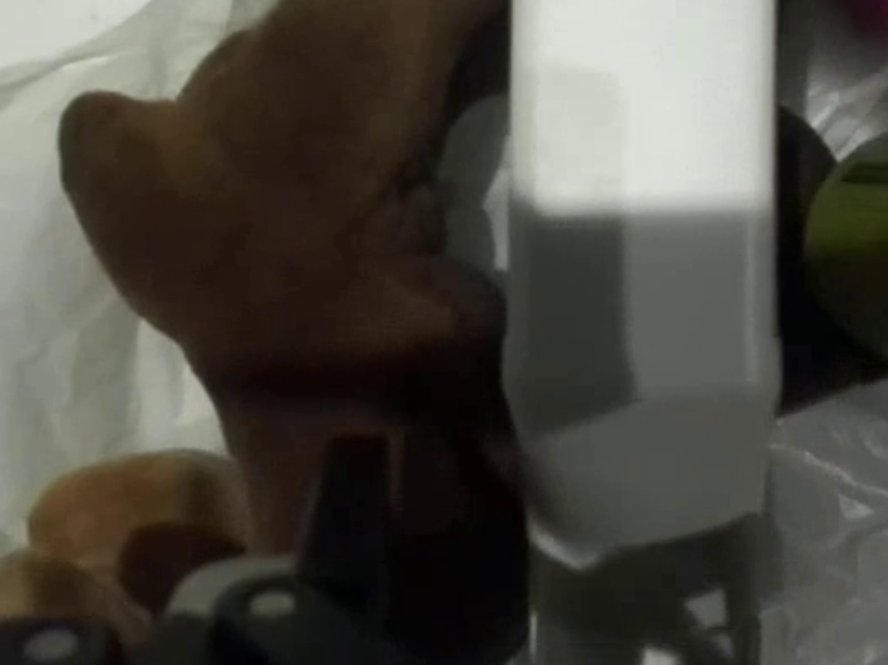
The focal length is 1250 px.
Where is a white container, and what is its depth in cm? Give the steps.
Pixel: (640, 357)
Edge pixels: (511, 202), (772, 204)
Apparent span = sqrt((772 - 511)^2 + (204 - 202)^2) = 261 px
Actual span ≈ 3.1 cm
Distance from the camera = focal length * actual span / apparent span = 1250 * 3.1 / 261 = 14.8 cm
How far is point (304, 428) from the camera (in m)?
0.184
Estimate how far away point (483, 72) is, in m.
0.188
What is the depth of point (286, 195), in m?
0.179
